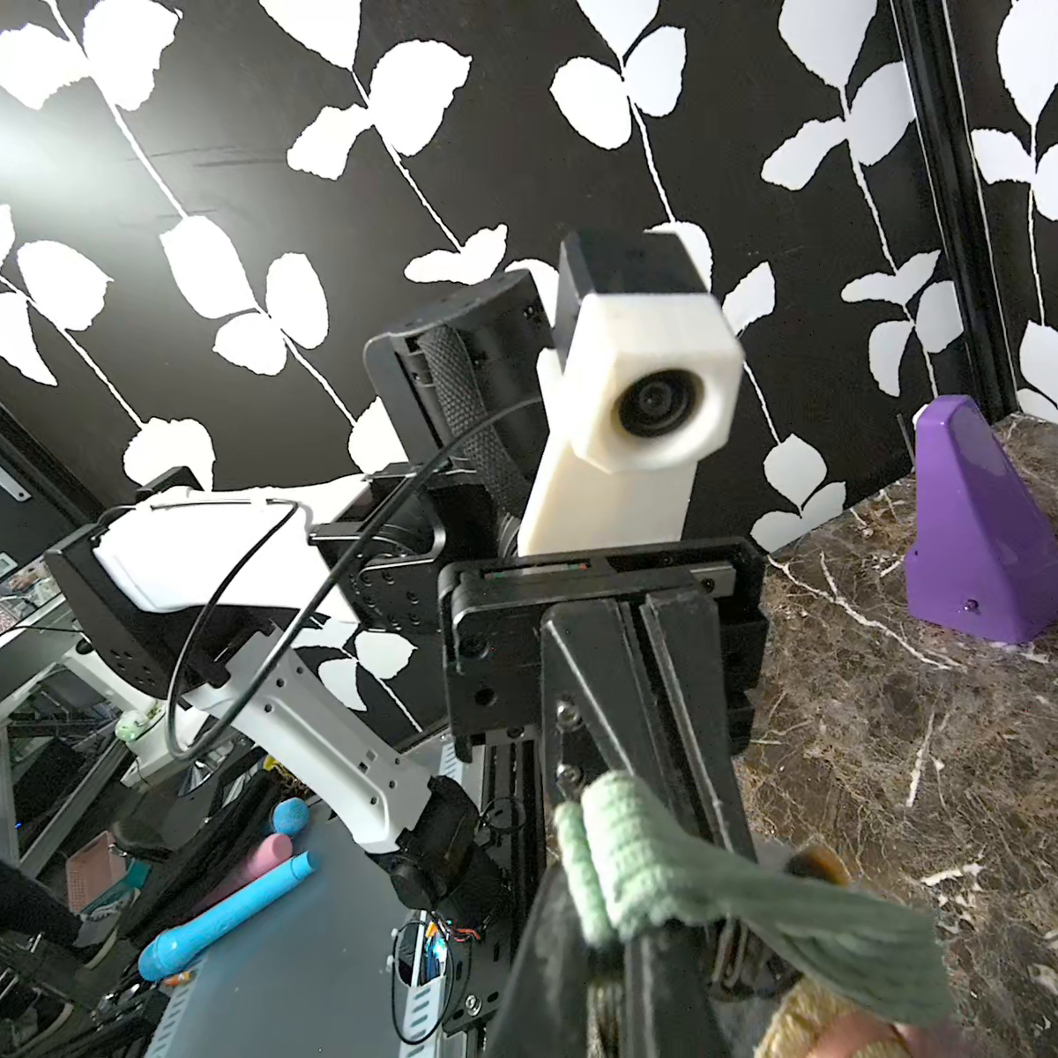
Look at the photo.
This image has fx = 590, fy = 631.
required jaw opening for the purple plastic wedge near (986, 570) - 0.11 m
